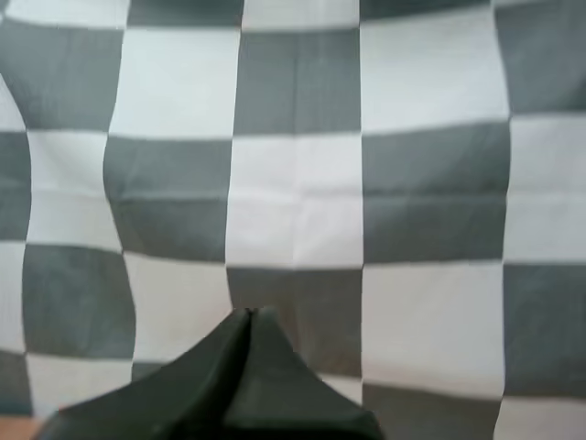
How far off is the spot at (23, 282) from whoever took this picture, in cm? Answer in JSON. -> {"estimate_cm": 49.5}
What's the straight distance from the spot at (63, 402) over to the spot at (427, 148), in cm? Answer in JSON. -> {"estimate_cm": 59.1}
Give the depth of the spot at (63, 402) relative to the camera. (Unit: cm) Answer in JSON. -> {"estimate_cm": 49.6}
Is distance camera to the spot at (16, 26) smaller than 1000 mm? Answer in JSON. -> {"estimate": true}
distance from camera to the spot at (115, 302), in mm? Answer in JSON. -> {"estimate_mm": 482}
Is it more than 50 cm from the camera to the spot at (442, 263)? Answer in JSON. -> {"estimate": false}
